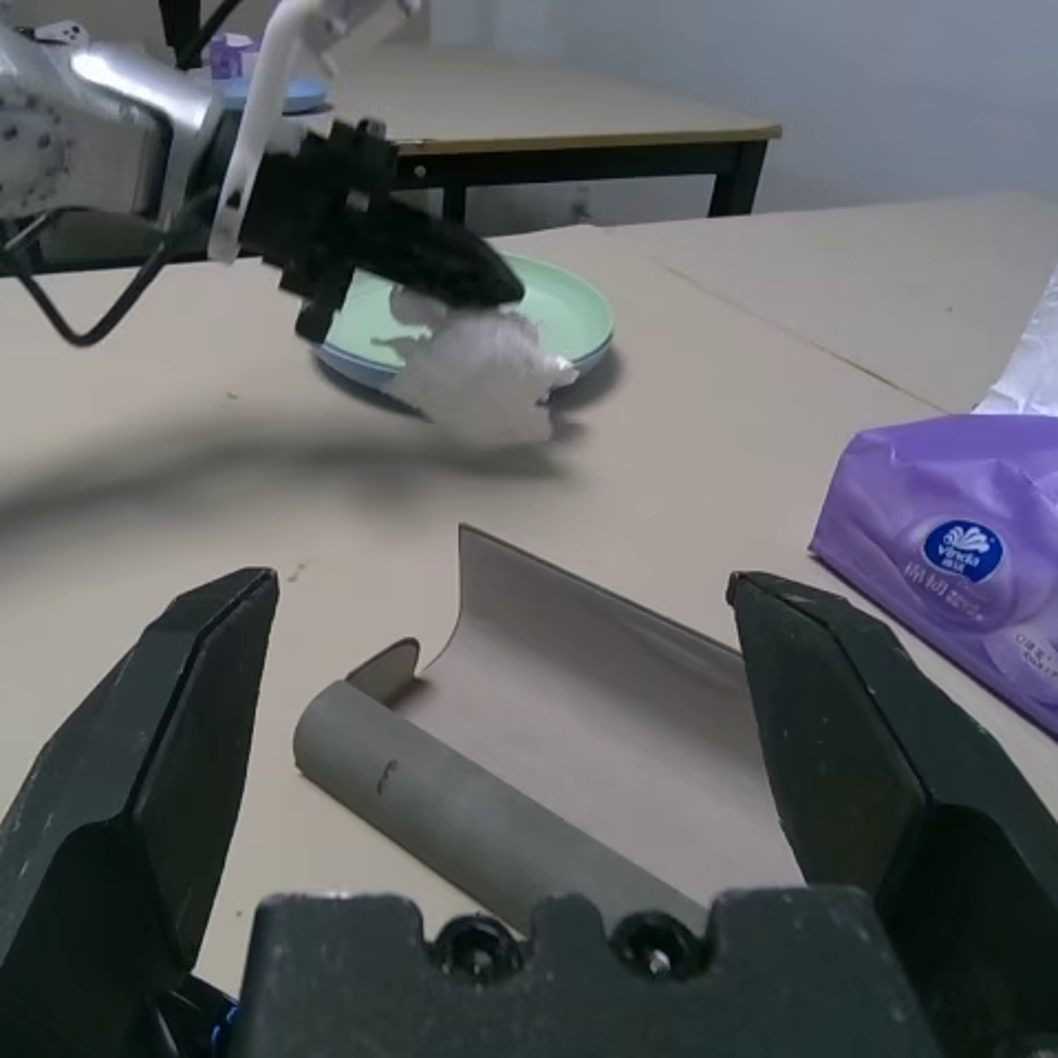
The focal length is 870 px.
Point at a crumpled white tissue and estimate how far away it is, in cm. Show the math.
Location: (483, 375)
Opposite edges: (462, 441), (487, 309)
Size in pixels = √((487 − 462)² + (441 − 309)²) = 134 px
True size ≈ 6.4 cm
Distance = focal length × true size / size in pixels = 870 × 6.4 / 134 = 41.6 cm
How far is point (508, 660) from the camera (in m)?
0.302
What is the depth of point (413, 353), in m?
0.385
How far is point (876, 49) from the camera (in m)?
1.544
